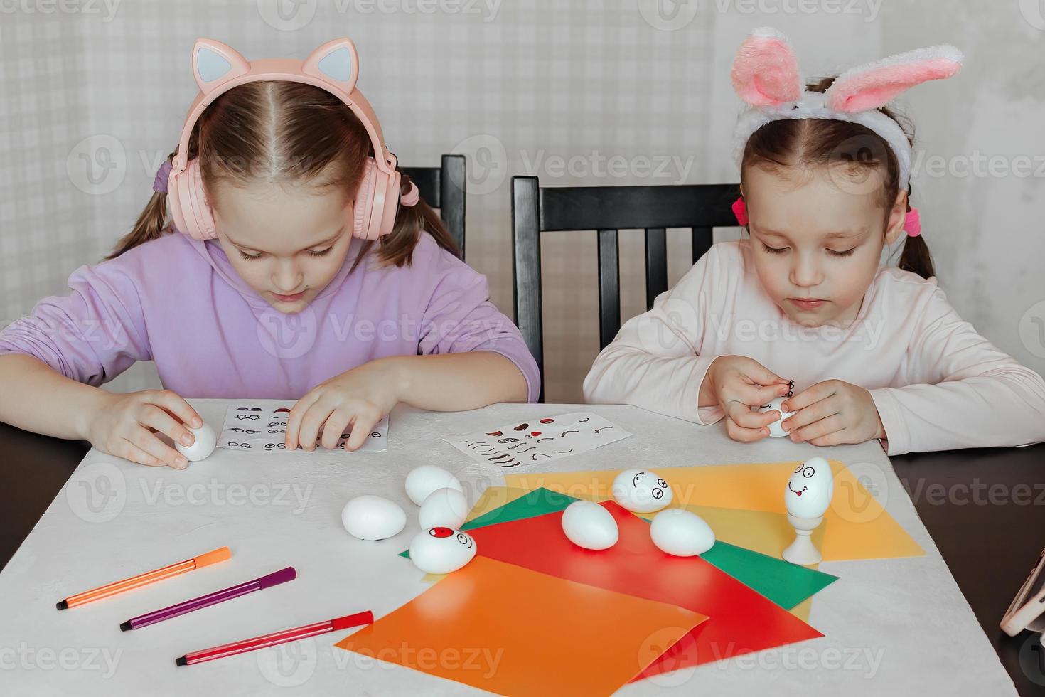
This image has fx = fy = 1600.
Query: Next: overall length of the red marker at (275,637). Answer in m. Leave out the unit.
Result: 0.14
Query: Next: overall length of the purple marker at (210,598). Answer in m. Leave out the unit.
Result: 0.13
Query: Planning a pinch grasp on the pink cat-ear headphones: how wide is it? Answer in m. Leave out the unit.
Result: 0.18
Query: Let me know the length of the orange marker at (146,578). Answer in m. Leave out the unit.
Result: 0.13
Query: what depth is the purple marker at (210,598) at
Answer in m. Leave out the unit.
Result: 1.12
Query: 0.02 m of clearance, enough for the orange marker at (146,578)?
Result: Yes.
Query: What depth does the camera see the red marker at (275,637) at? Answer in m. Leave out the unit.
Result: 1.08
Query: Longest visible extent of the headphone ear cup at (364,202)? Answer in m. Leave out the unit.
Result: 0.08
